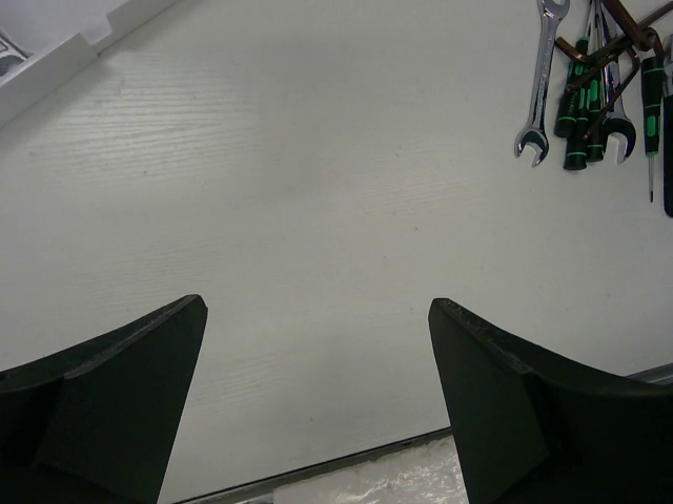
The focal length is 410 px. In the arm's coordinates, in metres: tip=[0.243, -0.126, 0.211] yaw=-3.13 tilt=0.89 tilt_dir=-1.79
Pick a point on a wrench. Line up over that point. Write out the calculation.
Wrench: pixel (536, 135)
Where the gripper would land: (260, 274)
Error right in the picture ≈ 0.259 m
Error up in the picture ≈ 0.130 m
Picture right, in the arm's axes = (cos(yaw), sin(yaw)) = (cos(-3.13), sin(-3.13)) = (-1.000, -0.012)
Picture up, in the arm's axes = (-sin(yaw), cos(yaw)) = (0.012, -1.000)
Move = error right × picture right + error up × picture up = 0.259 × (-1.000, -0.012) + 0.130 × (0.012, -1.000) = (-0.257, -0.133) m
Target = tip + move = (0.243, -0.126) + (-0.257, -0.133) = (-0.014, -0.259) m
Length of the move = √((-0.257)² + (-0.133)²) = 0.289 m
Already lined up (within 0.02 m)? 0.289 ≥ 0.02, so no
